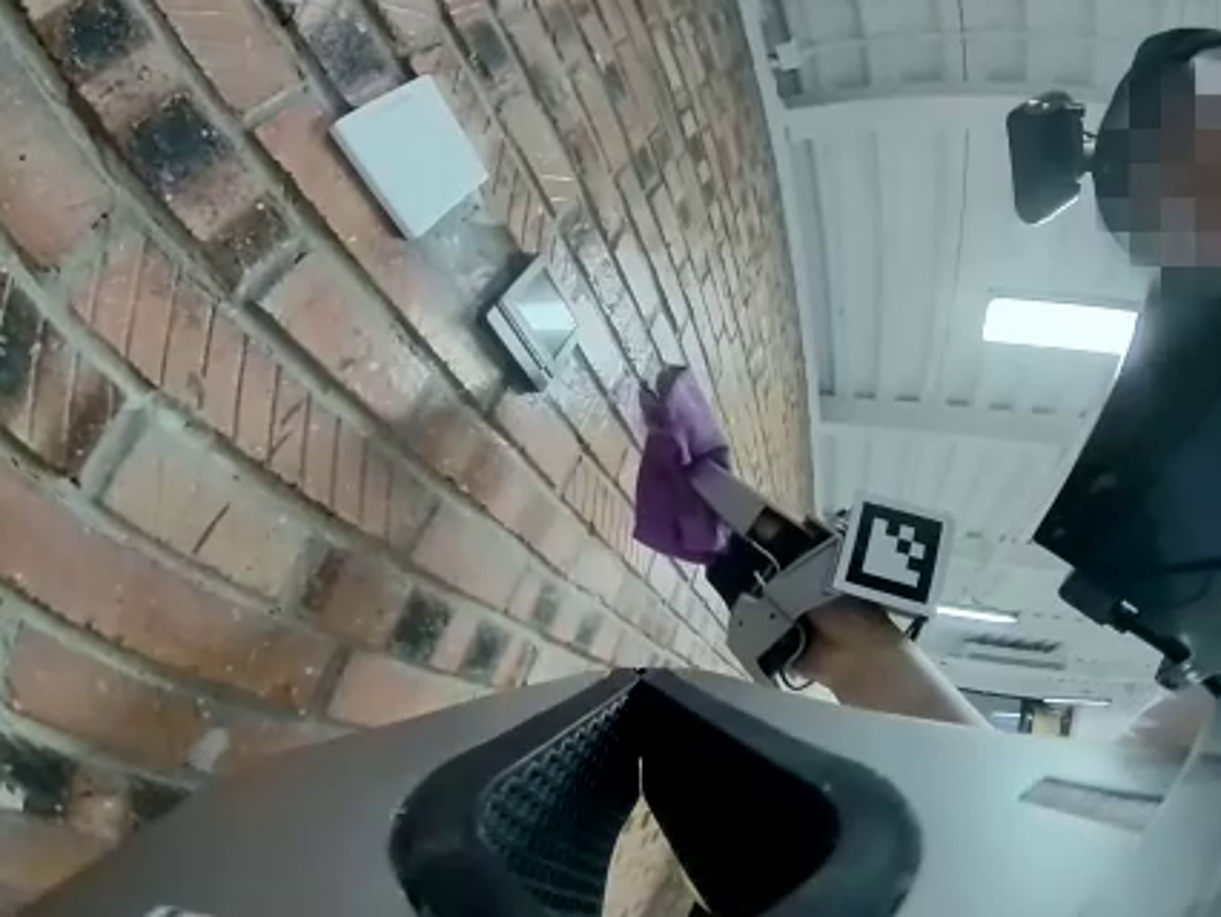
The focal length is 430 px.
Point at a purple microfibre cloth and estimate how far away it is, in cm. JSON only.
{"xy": [672, 525], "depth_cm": 32.8}
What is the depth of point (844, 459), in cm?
243.8
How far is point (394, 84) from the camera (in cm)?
22.3
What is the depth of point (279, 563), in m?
0.21
